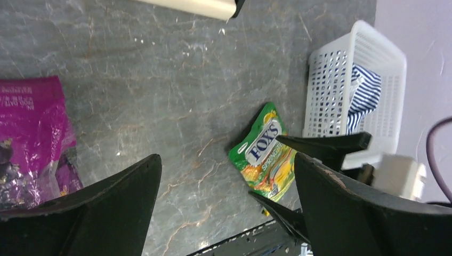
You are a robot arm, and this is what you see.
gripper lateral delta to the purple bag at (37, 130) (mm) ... left 133
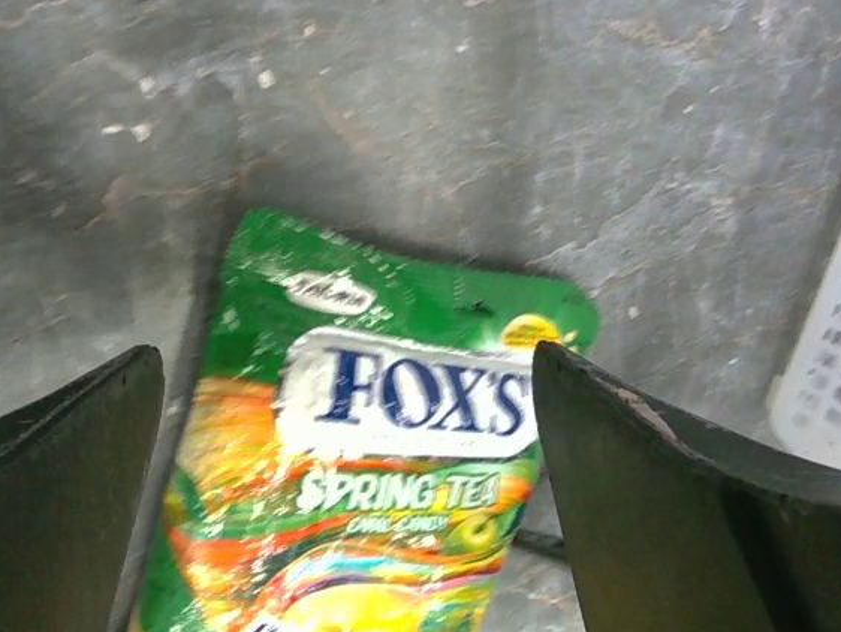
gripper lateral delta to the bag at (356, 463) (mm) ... right 2
